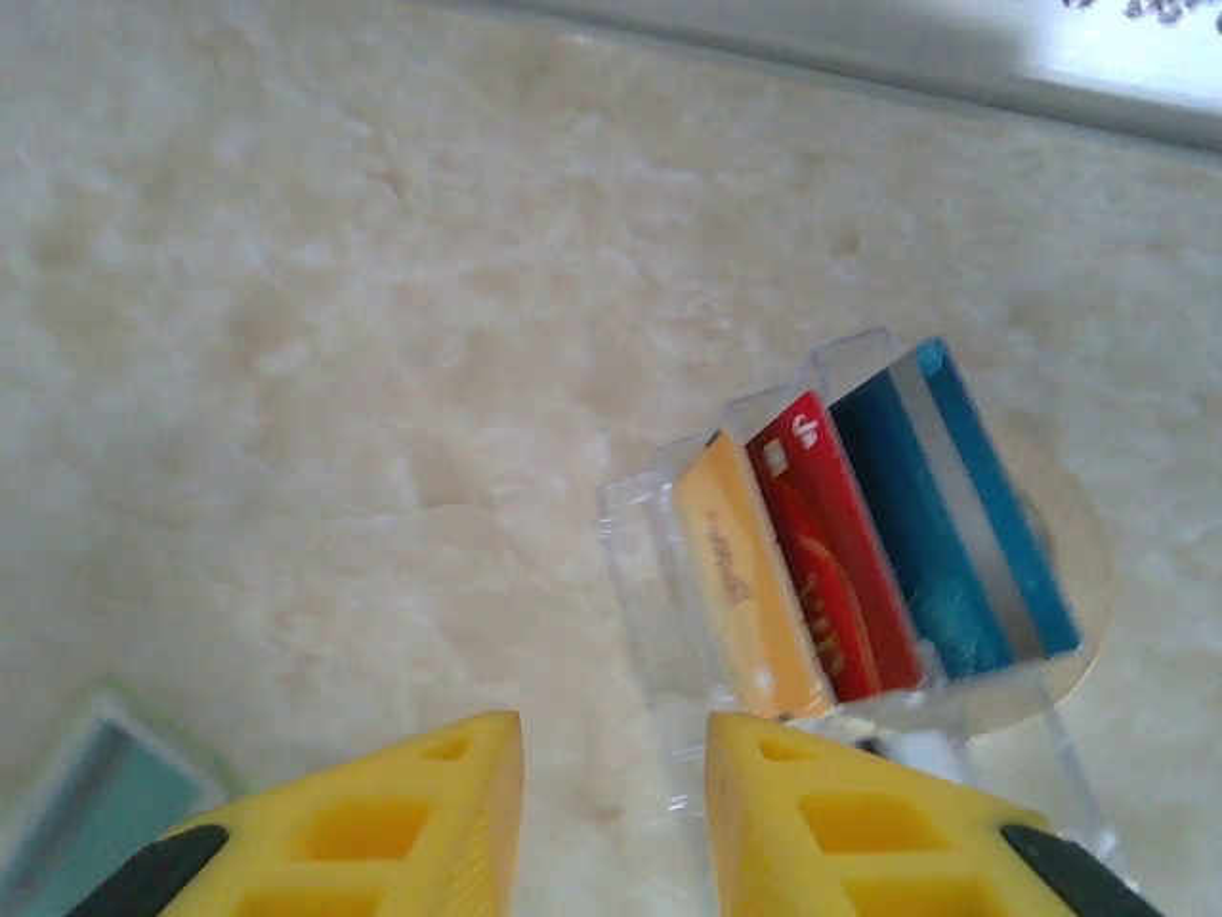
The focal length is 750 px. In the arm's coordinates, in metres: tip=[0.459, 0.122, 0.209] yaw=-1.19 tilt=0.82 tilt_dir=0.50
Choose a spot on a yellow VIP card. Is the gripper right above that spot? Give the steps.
Yellow VIP card: pixel (766, 648)
Going straight down, the gripper lands at: (679, 751)
Offset right in the picture ≈ 0.030 m
Offset up in the picture ≈ 0.029 m
Picture right, in the arm's axes = (cos(yaw), sin(yaw)) = (cos(-1.19), sin(-1.19)) = (0.372, -0.928)
Picture up, in the arm's axes = (-sin(yaw), cos(yaw)) = (0.928, 0.372)
Move = offset right × picture right + offset up × picture up = 0.030 × (0.372, -0.928) + 0.029 × (0.928, 0.372) = (0.038, -0.017) m
Target = tip + move = (0.459, 0.122) + (0.038, -0.017) = (0.497, 0.105) m
Distance to move = √(0.038² + (-0.017)²) = 0.042 m
Lined up (within 0.02 m)? 0.042 ≥ 0.02, so no
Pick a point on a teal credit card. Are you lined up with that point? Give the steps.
Teal credit card: pixel (974, 572)
Going straight down, the gripper lands at: (679, 751)
Offset right in the picture ≈ 0.080 m
Offset up in the picture ≈ 0.042 m
Picture right, in the arm's axes = (cos(yaw), sin(yaw)) = (cos(-1.19), sin(-1.19)) = (0.372, -0.928)
Picture up, in the arm's axes = (-sin(yaw), cos(yaw)) = (0.928, 0.372)
Move = offset right × picture right + offset up × picture up = 0.080 × (0.372, -0.928) + 0.042 × (0.928, 0.372) = (0.069, -0.059) m
Target = tip + move = (0.459, 0.122) + (0.069, -0.059) = (0.528, 0.063) m
Distance to move = √(0.069² + (-0.059)²) = 0.091 m
Lined up (within 0.02 m)? 0.091 ≥ 0.02, so no
